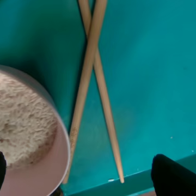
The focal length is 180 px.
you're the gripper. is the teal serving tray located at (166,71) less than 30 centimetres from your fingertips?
yes
